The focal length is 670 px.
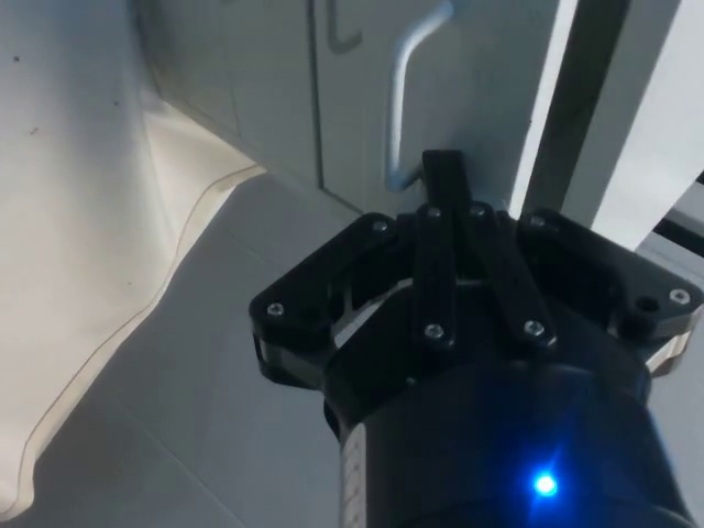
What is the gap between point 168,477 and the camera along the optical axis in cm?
127.3

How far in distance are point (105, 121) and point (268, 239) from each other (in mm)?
916

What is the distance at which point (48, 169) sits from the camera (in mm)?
474

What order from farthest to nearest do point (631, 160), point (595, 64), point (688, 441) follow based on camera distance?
point (688, 441) → point (631, 160) → point (595, 64)

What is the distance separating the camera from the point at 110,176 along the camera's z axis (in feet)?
1.636

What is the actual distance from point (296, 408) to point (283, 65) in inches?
37.65

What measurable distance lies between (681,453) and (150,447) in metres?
0.942

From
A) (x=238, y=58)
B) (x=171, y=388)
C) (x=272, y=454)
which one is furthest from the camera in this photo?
(x=171, y=388)

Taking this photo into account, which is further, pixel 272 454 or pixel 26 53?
pixel 272 454

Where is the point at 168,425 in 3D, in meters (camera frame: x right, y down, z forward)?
(-0.362, 0.292, 1.313)

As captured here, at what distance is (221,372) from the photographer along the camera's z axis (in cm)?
132.0

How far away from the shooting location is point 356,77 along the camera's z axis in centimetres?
33.5

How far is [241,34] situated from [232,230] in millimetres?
1048

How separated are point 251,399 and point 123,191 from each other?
83.0 centimetres

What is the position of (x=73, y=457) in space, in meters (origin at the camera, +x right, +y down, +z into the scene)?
(-0.560, 0.362, 1.345)

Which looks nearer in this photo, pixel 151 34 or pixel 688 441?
pixel 151 34

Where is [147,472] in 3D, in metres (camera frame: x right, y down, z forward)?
(-0.394, 0.376, 1.288)

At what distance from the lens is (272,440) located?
1.245 m

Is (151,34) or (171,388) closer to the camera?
(151,34)

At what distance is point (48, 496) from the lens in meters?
1.325

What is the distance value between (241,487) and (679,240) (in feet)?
3.498

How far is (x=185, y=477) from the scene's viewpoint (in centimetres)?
126.4

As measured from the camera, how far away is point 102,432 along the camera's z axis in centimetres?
134.7
